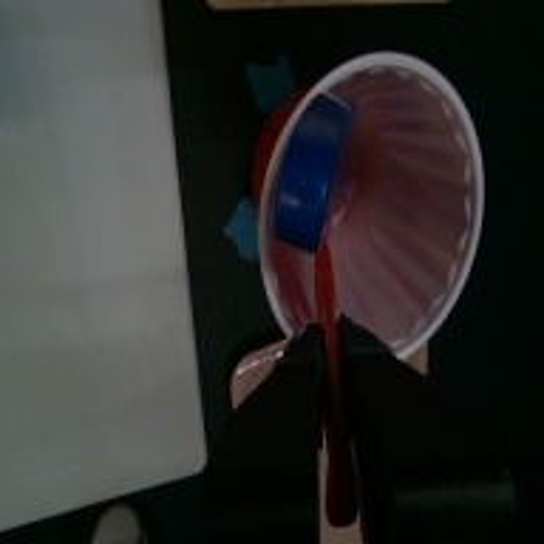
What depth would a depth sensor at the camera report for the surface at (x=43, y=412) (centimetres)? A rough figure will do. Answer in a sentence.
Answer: Relative to the camera, the surface at (x=43, y=412) sits at a depth of 29 cm.
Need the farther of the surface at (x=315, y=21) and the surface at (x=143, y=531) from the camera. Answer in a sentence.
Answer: In terms of distance to the camera, between the surface at (x=315, y=21) and the surface at (x=143, y=531) the larger belongs to the surface at (x=143, y=531).
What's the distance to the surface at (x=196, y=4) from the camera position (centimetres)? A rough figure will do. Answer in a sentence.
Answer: Seen from the camera, the surface at (x=196, y=4) lies at a depth of 25 cm.
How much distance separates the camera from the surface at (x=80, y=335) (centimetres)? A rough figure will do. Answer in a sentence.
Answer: The surface at (x=80, y=335) lies at roughly 28 cm from the camera.
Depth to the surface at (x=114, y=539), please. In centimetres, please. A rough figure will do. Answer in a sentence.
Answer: The camera depth at the surface at (x=114, y=539) is 31 cm.
